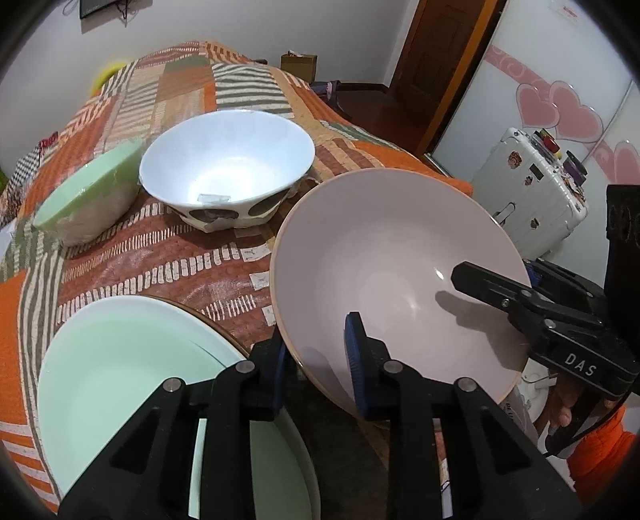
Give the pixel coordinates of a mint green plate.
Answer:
[120, 383]

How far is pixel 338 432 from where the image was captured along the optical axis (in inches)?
4.07

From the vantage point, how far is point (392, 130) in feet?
4.95

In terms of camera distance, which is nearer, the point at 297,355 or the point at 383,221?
the point at 297,355

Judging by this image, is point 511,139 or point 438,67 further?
point 438,67

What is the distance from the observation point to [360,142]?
0.824 ft

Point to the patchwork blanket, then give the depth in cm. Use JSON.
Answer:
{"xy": [160, 272], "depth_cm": 14.5}

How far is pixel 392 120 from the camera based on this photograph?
1.60 metres

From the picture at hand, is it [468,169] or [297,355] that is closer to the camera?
[297,355]

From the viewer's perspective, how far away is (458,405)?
0.183 ft

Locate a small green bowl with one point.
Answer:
(88, 196)

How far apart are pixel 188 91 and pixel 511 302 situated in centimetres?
51.7

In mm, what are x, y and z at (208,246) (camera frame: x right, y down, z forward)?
(-81, -9, 164)

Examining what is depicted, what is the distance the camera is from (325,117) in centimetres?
38.5

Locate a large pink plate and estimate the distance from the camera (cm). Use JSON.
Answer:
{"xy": [384, 260], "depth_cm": 16.7}

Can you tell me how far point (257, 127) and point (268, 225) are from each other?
112mm

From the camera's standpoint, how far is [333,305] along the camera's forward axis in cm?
13.7

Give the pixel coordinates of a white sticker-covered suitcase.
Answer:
(535, 188)

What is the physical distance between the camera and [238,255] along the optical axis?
16.2 cm

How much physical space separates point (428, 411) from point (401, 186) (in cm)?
14.3

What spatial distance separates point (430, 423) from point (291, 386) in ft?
0.28

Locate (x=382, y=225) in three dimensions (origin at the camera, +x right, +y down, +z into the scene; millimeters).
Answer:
(42, -23, 165)
